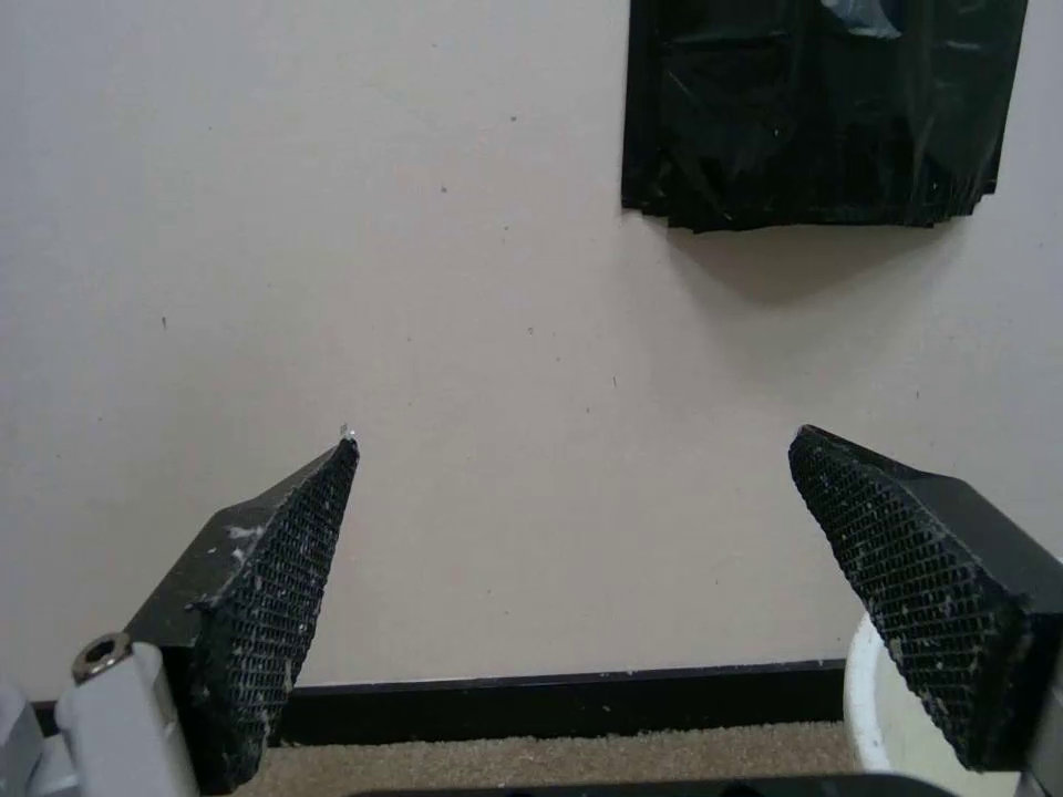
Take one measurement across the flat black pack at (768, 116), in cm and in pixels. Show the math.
Physical size: about 31.2 cm
Edge pixels: (625, 116), (1005, 116)
Apparent size = 1005 - 625 = 380 px
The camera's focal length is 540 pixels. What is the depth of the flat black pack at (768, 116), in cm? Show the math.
Depth = focal length * physical size / apparent size = 540 * 31.2 / 380 = 44.3 cm
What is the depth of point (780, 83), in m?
0.403
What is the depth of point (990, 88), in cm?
43.0
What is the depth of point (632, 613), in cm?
55.5
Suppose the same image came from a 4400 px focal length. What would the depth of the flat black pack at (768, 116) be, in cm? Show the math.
Depth = focal length * physical size / apparent size = 4400 * 31.2 / 380 = 361.3 cm
